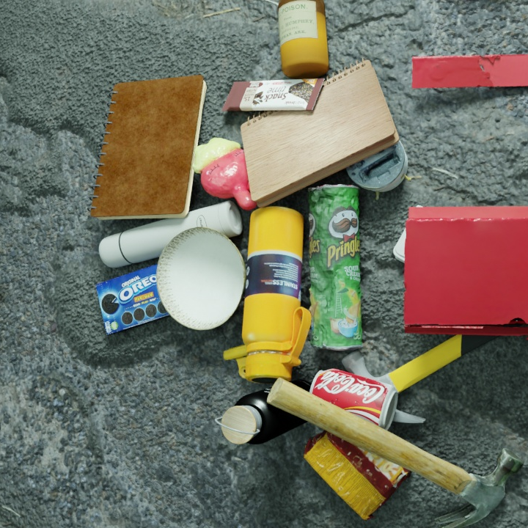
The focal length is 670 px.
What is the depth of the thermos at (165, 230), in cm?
100.8
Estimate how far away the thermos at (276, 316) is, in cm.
90.1
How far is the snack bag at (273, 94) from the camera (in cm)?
97.0
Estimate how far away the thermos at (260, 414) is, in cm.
84.9
